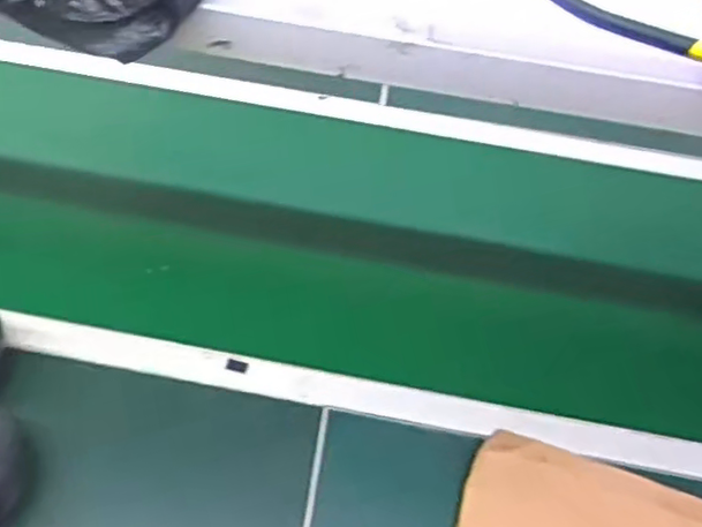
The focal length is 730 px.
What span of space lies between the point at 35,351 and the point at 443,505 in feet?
1.55

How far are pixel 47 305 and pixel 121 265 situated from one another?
0.14 metres

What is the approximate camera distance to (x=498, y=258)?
3.909 feet

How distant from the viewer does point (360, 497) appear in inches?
30.19

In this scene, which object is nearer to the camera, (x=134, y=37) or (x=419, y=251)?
(x=134, y=37)

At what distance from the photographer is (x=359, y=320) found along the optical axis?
115.6cm

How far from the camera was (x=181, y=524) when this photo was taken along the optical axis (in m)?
0.83

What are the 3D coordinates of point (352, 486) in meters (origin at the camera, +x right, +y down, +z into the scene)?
(0.000, 0.228, 0.770)

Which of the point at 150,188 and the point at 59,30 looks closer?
the point at 59,30

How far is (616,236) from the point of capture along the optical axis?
1.12 m

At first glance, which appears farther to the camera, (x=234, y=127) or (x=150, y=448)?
(x=234, y=127)

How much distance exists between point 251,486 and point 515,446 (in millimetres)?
288

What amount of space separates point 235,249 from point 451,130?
0.49 m

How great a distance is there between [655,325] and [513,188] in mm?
484

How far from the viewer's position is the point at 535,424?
86.0cm

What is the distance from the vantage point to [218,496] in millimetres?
830

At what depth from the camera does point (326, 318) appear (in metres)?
1.15

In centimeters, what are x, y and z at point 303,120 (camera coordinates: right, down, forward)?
(-7.3, -21.9, 111.1)

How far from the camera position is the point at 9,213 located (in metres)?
1.16

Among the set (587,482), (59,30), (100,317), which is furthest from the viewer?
(100,317)

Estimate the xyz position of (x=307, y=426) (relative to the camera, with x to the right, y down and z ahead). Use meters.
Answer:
(-0.048, 0.174, 0.797)

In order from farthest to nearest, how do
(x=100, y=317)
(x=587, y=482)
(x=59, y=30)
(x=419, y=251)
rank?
(x=100, y=317), (x=419, y=251), (x=587, y=482), (x=59, y=30)

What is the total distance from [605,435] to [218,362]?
1.405ft
